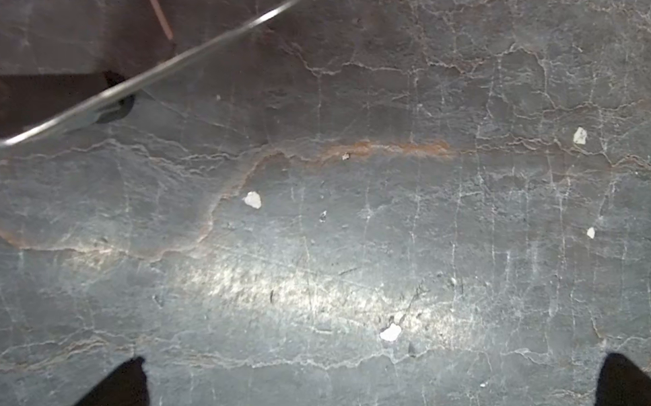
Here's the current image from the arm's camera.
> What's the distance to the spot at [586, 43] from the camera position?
In camera coordinates, the spot at [586, 43] has a depth of 17.9 centimeters.
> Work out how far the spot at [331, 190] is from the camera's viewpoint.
Along the camera's viewing axis, the spot at [331, 190] is 18.1 centimeters out.
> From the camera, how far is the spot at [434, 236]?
The spot at [434, 236] sits 19.3 centimeters from the camera.
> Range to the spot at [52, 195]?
The spot at [52, 195] is at a depth of 16.8 centimeters.
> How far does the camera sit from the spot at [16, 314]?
Looking through the camera, the spot at [16, 314] is about 17.7 centimeters away.
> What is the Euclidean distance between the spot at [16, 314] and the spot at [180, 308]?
As the crow flies, the spot at [16, 314] to the spot at [180, 308] is 5.3 centimeters.
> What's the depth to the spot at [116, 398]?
The spot at [116, 398] appears at a camera distance of 9.5 centimeters.
